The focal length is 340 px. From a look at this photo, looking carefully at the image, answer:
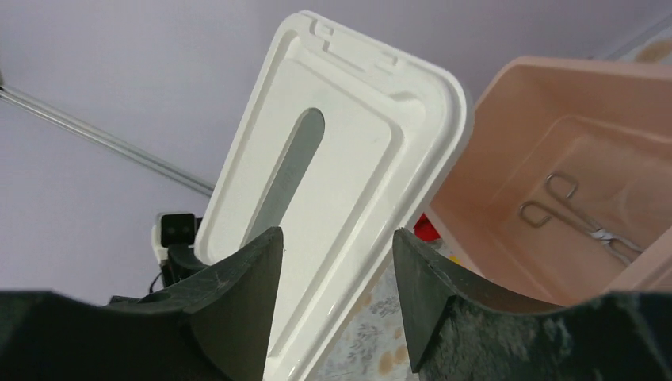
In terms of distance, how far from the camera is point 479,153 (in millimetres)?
456

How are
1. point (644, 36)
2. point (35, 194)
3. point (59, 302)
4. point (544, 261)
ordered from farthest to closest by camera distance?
1. point (35, 194)
2. point (644, 36)
3. point (544, 261)
4. point (59, 302)

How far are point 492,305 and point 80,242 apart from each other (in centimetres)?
97.2

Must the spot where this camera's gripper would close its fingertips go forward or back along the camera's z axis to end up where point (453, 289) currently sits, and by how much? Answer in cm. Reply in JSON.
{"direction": "back", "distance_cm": 7.0}

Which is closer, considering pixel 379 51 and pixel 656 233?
pixel 379 51

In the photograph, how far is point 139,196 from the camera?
90.3 centimetres

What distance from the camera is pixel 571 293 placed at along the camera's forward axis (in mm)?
370

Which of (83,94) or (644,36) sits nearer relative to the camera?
(644,36)

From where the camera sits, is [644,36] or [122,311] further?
[644,36]

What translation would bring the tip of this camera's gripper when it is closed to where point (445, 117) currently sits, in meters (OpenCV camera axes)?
(0.056, -0.058, 0.028)

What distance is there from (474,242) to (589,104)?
0.192 m

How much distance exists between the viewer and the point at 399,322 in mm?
602

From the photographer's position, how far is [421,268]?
0.099 meters

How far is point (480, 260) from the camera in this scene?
329mm

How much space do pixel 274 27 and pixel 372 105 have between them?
434 mm

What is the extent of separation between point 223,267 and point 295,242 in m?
0.159

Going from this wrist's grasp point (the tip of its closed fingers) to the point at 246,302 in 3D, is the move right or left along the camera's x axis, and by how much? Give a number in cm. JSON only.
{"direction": "left", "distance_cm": 2.4}

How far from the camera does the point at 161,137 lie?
0.868m

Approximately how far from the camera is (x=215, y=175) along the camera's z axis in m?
0.950

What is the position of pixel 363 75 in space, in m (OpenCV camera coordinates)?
(0.016, -0.078, 0.224)

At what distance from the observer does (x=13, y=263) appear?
0.723m

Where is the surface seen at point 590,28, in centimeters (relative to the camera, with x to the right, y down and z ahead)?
(35.0, -23.0, 47.1)

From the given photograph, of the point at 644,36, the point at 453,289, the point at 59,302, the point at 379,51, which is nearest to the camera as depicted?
the point at 59,302

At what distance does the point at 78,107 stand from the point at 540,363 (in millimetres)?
1076

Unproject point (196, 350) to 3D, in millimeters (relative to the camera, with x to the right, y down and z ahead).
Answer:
(-26, 28, 62)

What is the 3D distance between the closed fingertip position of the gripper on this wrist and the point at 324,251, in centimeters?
8.2

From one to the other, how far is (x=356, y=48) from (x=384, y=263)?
14.4cm
